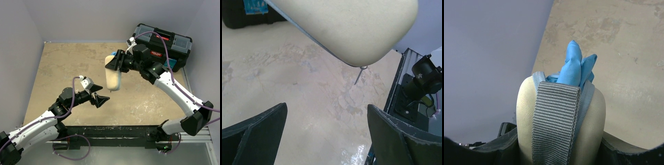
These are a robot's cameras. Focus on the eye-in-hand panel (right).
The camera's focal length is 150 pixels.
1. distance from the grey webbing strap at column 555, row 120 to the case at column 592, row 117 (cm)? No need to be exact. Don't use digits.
Two centimetres
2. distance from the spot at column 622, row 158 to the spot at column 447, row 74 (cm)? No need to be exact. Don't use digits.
Sixty-eight centimetres
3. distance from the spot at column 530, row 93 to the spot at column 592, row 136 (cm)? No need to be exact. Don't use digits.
Four centimetres
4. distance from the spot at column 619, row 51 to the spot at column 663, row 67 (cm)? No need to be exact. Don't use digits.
Twelve centimetres
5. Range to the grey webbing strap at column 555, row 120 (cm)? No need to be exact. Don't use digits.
Eight centimetres
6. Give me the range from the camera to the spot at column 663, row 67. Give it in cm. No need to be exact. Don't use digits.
Thirty-four centimetres
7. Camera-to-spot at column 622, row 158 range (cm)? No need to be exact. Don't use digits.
Six centimetres
